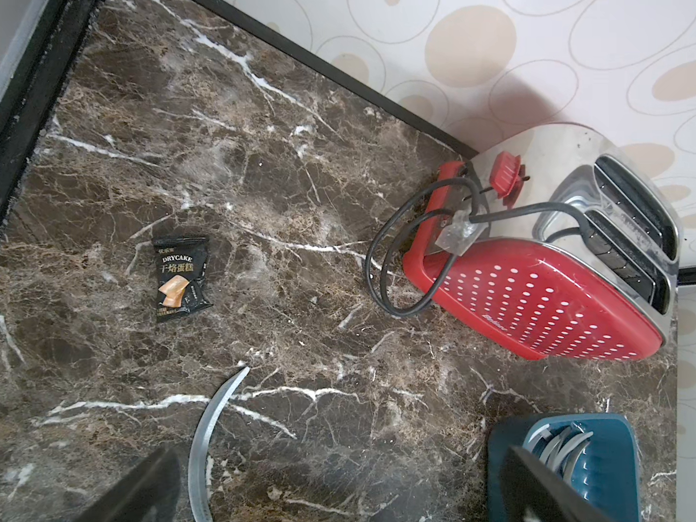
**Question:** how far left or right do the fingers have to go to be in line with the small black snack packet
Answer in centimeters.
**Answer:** Left 15.9 centimeters.

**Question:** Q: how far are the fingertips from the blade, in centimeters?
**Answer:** 28.7 centimeters.

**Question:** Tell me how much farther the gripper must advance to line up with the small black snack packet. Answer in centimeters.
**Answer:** 23.9 centimeters.

